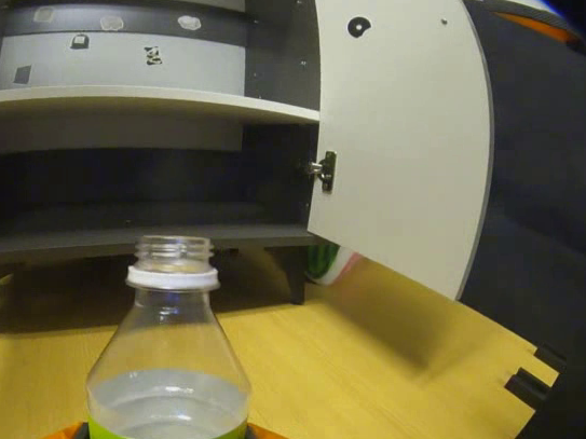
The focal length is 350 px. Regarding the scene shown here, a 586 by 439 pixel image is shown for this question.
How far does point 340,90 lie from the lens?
0.440 m

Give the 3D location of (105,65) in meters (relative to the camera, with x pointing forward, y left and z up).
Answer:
(0.510, 0.300, 0.342)

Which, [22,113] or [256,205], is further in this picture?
[256,205]

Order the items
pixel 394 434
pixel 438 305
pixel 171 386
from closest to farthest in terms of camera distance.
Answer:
pixel 171 386, pixel 394 434, pixel 438 305

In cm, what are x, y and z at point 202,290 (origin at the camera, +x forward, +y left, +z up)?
(10.7, 2.9, -2.6)

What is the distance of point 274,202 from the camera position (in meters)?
0.559

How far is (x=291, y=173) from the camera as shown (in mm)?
523

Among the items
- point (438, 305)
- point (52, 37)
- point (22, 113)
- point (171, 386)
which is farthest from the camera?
point (438, 305)

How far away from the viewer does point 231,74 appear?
65.9cm

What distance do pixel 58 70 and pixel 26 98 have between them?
0.298 m

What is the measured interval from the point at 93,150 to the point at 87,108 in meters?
0.131

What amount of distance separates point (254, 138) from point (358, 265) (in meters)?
0.363

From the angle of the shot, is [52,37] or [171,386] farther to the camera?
[52,37]

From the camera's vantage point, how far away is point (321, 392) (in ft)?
1.072

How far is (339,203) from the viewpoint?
0.445 m

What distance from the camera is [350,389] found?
341 millimetres

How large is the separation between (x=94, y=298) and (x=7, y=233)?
0.167m

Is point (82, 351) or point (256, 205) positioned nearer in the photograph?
point (82, 351)

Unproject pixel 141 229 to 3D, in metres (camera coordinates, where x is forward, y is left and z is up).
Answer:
(0.406, 0.189, -0.011)

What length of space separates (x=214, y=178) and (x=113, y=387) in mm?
566

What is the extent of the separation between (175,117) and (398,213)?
38.3cm

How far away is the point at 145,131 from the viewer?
1.746 ft

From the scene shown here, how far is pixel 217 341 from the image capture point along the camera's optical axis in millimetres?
109
